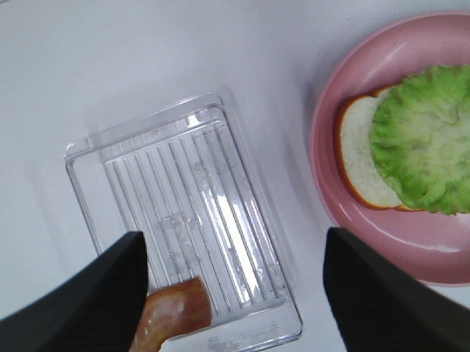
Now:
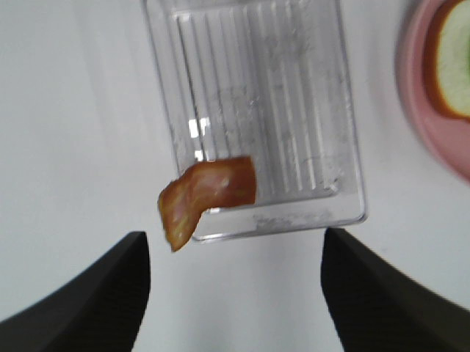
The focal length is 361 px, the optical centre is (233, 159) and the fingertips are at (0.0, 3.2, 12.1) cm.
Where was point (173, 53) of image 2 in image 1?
[115, 194]
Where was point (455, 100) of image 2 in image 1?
[370, 195]
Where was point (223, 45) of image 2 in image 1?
[156, 178]
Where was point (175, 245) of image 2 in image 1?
out of view
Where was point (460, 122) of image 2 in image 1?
[388, 211]
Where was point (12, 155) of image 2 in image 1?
out of view
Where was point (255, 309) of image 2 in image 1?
out of view
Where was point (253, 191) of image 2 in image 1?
[208, 312]
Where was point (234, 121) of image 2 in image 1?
[178, 245]
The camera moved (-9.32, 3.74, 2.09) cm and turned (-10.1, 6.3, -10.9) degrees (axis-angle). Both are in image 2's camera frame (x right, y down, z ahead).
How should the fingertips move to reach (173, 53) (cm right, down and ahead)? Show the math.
In image 1: (115, 194)
Lens distortion: small
Without the rotation = (115, 194) rotated by (10.1, -6.3, 10.9) degrees = (70, 103)
Disparity in x = 70 − 173 = -103 px
Pixels from centre = 70 − 233 = -163 px
Depth = (focal length × move right − pixels from centre × move ahead) / disparity = (361 × (-9.32) − (-163) × 2.09) / (-103) = (-3364.52 − (-340.67)) / (-103) = -3023.85 / (-103) = 29.4 cm
Right of the camera = (x − centre x) × depth / focal length = (173 − 233) × 29.4 / 361 = -4.9 cm
Down from the camera = (y − centre y) × depth / focal length = (53 − 159) × 29.4 / 361 = -8.6 cm
From the fingertips = (right, down, depth) − fingertips = (-4.9, -8.6, 29.4) − (0.0, 3.2, 12.1) = (-4.9, -11.8, 17.3) cm
Is that point where the fingertips would close? no
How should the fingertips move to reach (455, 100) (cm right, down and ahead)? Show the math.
In image 1: (370, 195)
Lens distortion: small
Without the rotation = (370, 195) rotated by (10.1, -6.3, 10.9) degrees = (323, 152)
Disparity in x = 323 − 455 = -132 px
Pixels from centre = 323 − 233 = 90 px
Depth = (focal length × move right − pixels from centre × move ahead) / disparity = (361 × (-9.32) − 90 × 2.09) / (-132) = (-3364.52 − 188.1) / (-132) = -3552.62 / (-132) = 26.9 cm
Right of the camera ≈ 16.3 cm
Down from the camera ≈ -4.4 cm
From the fingertips = (right, down, depth) − fingertips = (16.3, -4.4, 26.9) − (0.0, 3.2, 12.1) = (16.3, -7.6, 14.8) cm
Is that point where the fingertips would close? no
